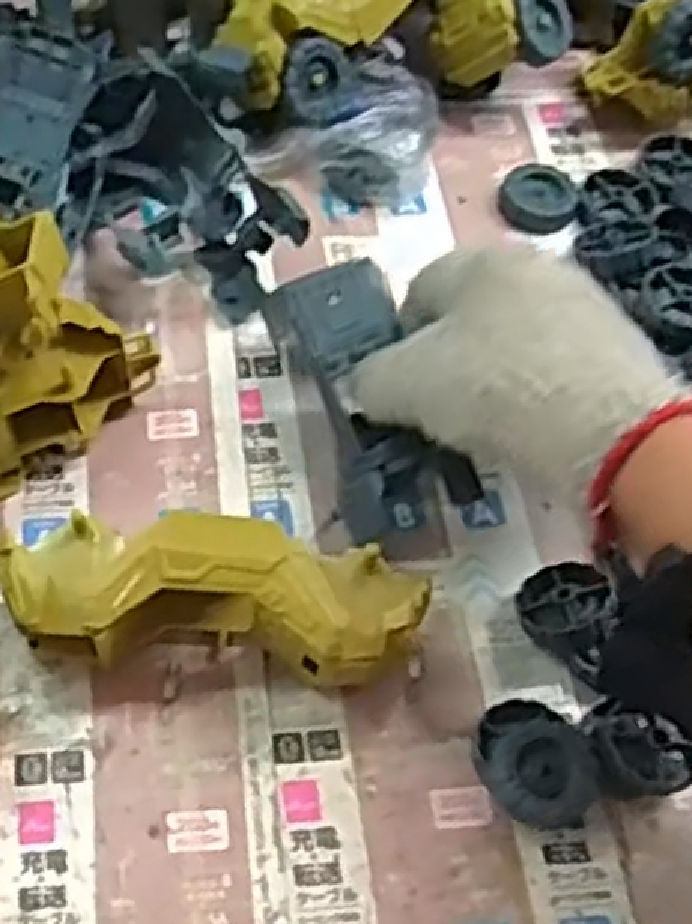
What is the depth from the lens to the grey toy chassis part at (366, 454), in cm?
49.9
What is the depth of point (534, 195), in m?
0.58
